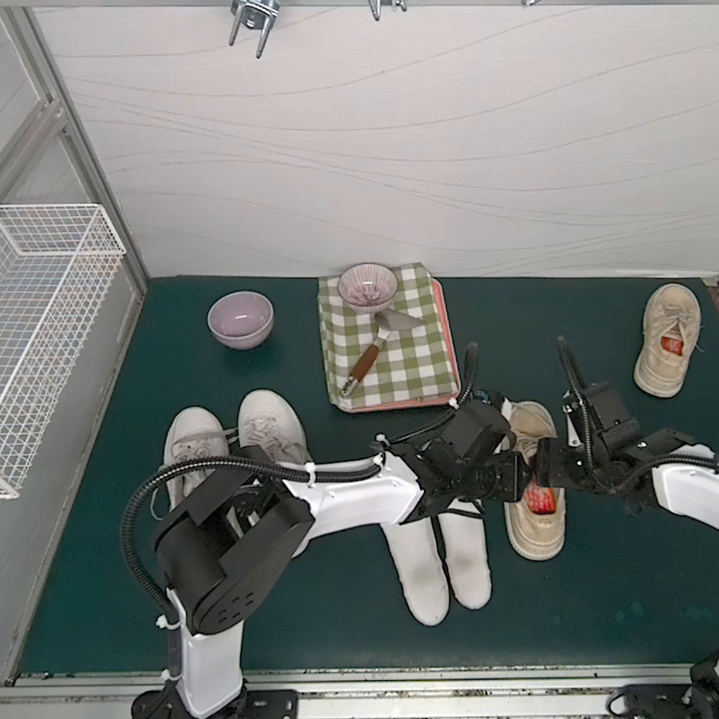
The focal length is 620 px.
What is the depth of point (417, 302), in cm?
119.8
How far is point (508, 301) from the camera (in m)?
1.195
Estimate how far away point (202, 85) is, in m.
0.947
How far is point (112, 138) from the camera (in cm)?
101.1
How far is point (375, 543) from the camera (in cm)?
89.1
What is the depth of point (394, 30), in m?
0.893
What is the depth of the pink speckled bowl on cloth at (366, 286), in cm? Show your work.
True size ≈ 11.9 cm
Edges: (335, 286), (397, 286)
Size in pixels = 397 − 335 = 62 px
Depth = focal length × true size / size in pixels = 620 × 11.9 / 62 = 119.0 cm
